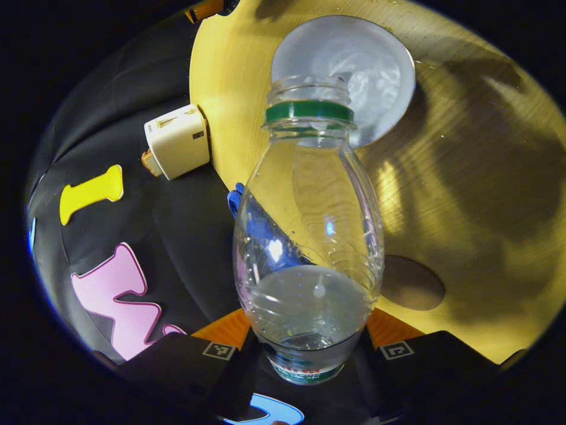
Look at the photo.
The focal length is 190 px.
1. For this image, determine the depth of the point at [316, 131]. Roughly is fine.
The picture puts the point at [316, 131] at a depth of 7cm.
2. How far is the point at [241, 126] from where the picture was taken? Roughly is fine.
The point at [241, 126] is at a depth of 26cm.
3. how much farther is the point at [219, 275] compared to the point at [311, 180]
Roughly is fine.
With the point at [311, 180] set to zero depth, the point at [219, 275] sits at 31cm.
